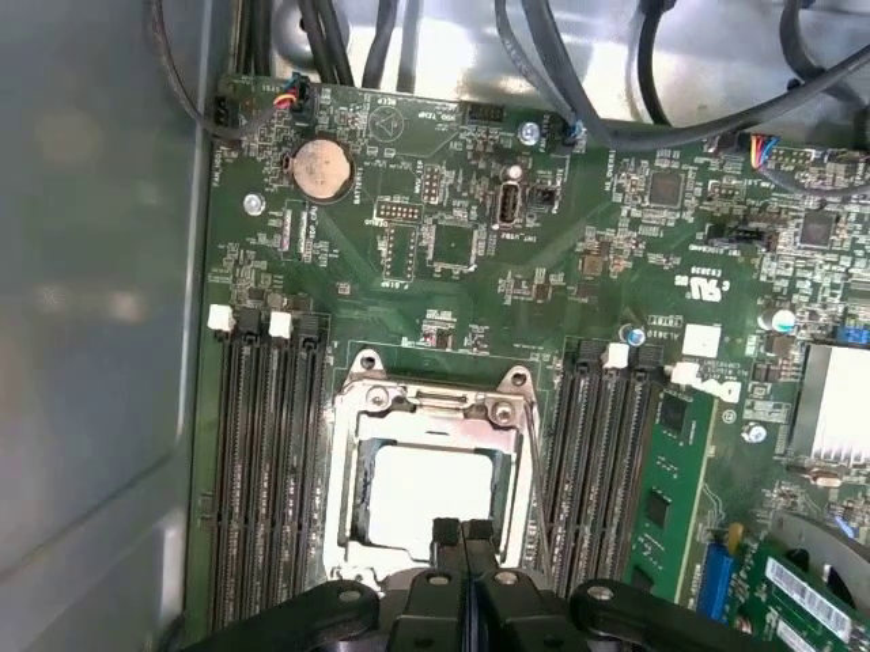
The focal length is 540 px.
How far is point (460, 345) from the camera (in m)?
0.20
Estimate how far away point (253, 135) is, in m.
0.19
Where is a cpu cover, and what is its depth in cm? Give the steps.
Location: (438, 402)
Endpoints: (328, 467), (539, 474)
Size in the image = √((539 − 328)² + (474 − 467)²) = 211 px
Real size ≈ 7.9 cm
Distance from the camera = focal length × real size ÷ size in the image = 540 × 7.9 ÷ 211 = 20.2 cm
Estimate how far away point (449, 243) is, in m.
0.19
